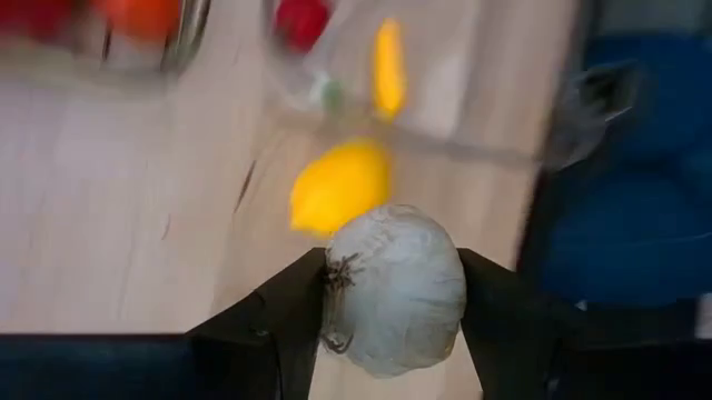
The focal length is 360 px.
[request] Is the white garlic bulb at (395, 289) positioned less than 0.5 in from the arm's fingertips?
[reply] no
